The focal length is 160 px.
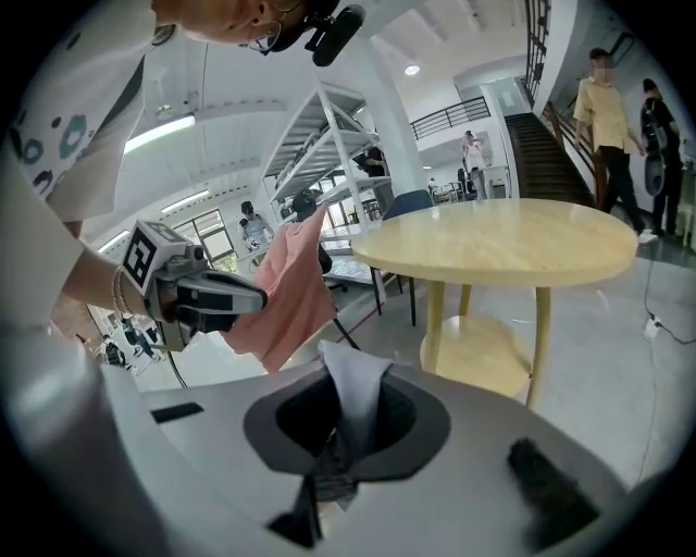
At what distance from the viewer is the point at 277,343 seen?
2.252 feet

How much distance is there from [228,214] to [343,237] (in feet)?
16.77

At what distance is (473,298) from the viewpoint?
1084 mm

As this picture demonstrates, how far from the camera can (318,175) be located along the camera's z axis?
2.03 meters

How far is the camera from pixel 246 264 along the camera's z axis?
203.7 cm

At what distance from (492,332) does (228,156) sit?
461.7 cm

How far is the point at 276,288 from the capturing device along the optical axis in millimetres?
617

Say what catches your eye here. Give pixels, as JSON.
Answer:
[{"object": "cloth", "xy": [350, 392]}]

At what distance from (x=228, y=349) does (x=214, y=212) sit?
5.00m

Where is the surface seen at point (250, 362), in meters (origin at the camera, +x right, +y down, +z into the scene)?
(-0.909, 0.769, 1.219)

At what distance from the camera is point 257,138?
2388 millimetres

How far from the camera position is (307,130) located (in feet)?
4.64

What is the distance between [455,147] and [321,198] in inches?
278.28

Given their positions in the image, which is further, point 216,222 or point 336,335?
point 216,222

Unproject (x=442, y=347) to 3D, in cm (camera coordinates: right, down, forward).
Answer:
(32.0, 25.5, 51.7)

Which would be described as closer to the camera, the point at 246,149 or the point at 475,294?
the point at 475,294

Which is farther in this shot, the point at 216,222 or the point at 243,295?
the point at 216,222

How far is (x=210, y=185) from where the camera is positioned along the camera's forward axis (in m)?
3.19
